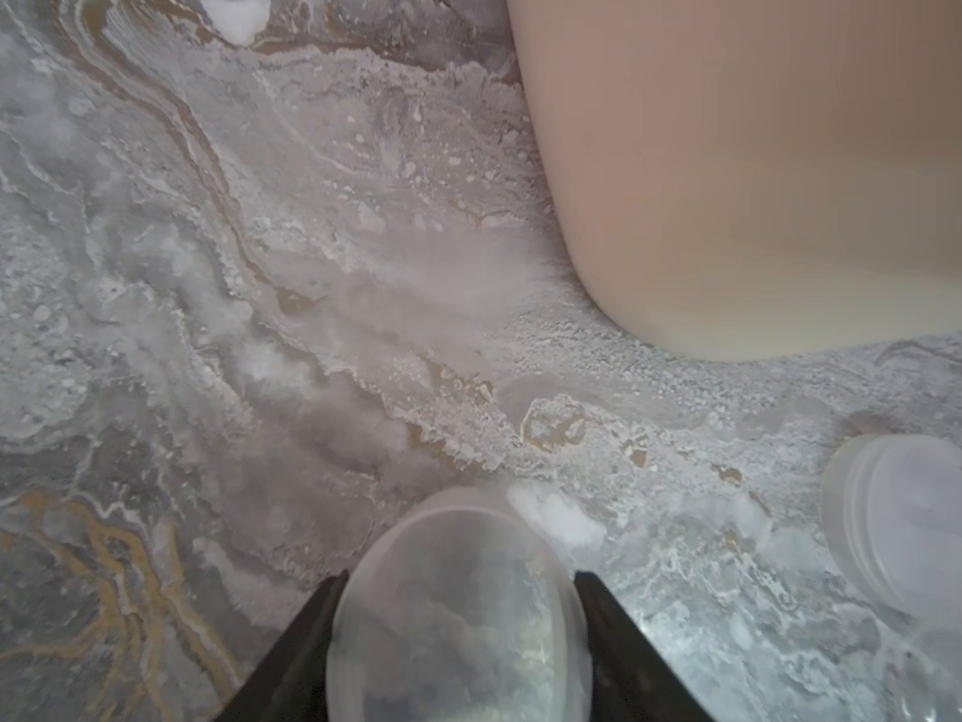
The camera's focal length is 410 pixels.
What's the range from the camera to the small lid at x=932, y=513? (Unit: cm) Answer in JSON. -> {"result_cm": 15.1}
What's the horizontal offset of the small lid at x=932, y=513 from the tool tip in this view? (Unit: cm) Answer in JSON. Use signs: + is right. -> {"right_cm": 17.3}
